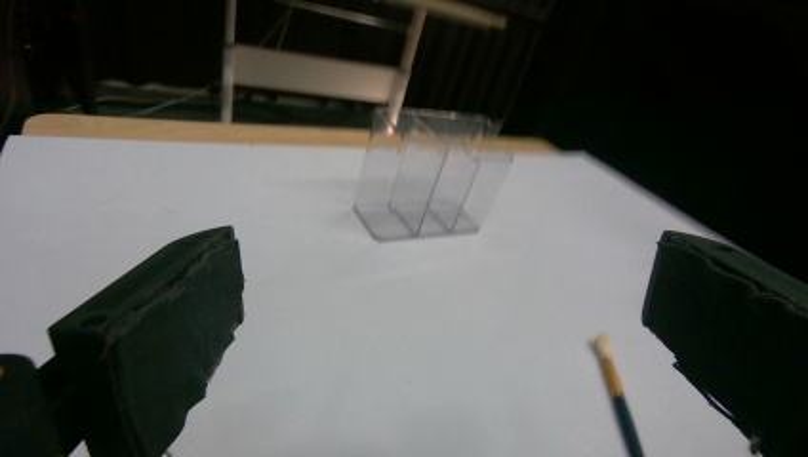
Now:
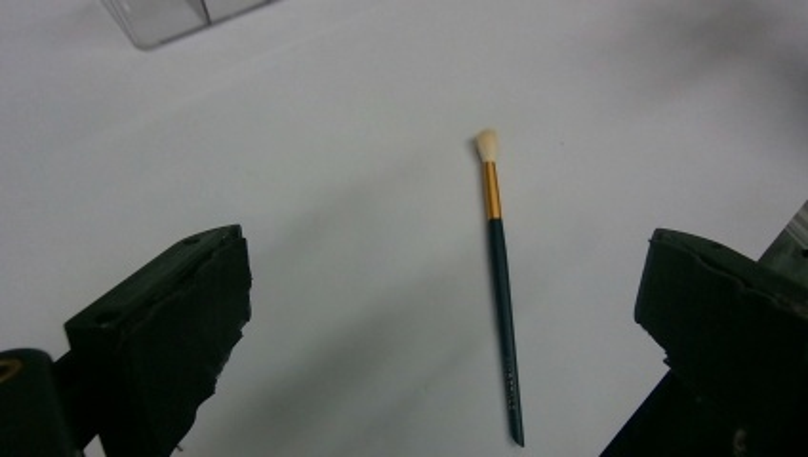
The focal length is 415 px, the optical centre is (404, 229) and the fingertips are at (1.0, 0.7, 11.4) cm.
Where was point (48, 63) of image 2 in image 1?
[322, 235]
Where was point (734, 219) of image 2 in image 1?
out of view
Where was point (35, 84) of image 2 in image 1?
[313, 244]
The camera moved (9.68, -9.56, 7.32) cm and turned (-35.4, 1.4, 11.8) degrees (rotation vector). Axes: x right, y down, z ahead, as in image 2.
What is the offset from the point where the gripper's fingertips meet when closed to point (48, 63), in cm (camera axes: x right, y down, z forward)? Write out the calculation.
Match in image 1: (322, 235)
Lens distortion: small
Corrected for the turn = (322, 235) rotated by (35.4, -1.4, -11.8) degrees = (267, -31)
Disparity in x = 267 - 48 = 219 px
Pixels from centre = 267 - 404 = -137 px
Depth = (focal length × move right - pixels from centre × move ahead) / disparity = (415 × 9.68 - (-137) × 7.32) / 219 = (4017.2 - (-1002.84)) / 219 = 5020.04 / 219 = 22.9 cm
Right of the camera ≈ -19.8 cm
Down from the camera ≈ -9.2 cm
From the fingertips = (right, down, depth) - fingertips = (-19.8, -9.2, 22.9) - (1.0, 0.7, 11.4) = (-20.8, -9.9, 11.5) cm
If I closed now, would that point be between the fingertips? no
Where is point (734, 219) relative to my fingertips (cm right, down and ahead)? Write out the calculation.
Match in image 1: out of view, so can't triangulate
Estimated depth ≈ 25.8 cm
Right of the camera ≈ 20.8 cm
Down from the camera ≈ -0.6 cm
From the fingertips = (right, down, depth) - fingertips = (20.8, -0.6, 25.8) - (1.0, 0.7, 11.4) = (19.8, -1.3, 14.4) cm
If I closed now, would that point be between the fingertips? no
